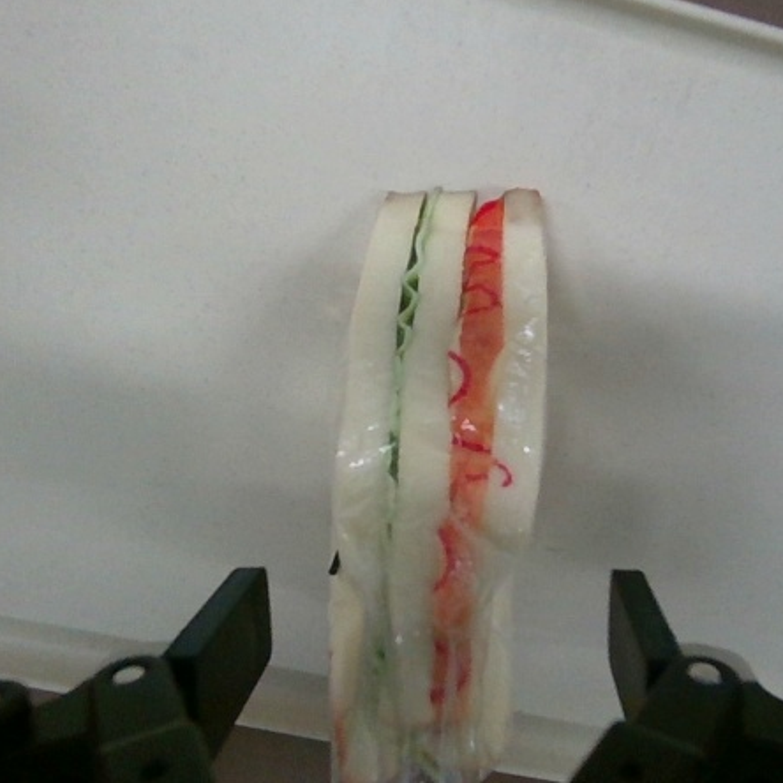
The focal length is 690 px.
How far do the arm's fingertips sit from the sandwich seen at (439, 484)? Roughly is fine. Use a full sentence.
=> The Euclidean distance from the gripper fingertips to the sandwich seen at (439, 484) is 3 cm.
